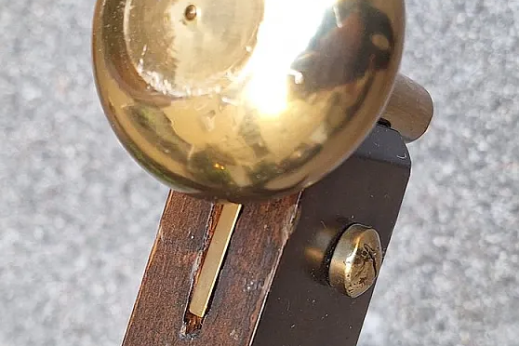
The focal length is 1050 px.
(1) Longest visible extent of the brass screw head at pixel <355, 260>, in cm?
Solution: 1.3cm
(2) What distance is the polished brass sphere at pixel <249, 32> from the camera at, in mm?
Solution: 155mm
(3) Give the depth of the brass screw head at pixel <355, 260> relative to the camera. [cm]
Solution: 19.2cm
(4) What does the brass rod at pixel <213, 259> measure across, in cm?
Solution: 0.4cm
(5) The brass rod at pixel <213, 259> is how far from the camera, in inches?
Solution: 7.4in
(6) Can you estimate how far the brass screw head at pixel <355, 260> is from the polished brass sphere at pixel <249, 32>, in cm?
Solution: 5.5cm
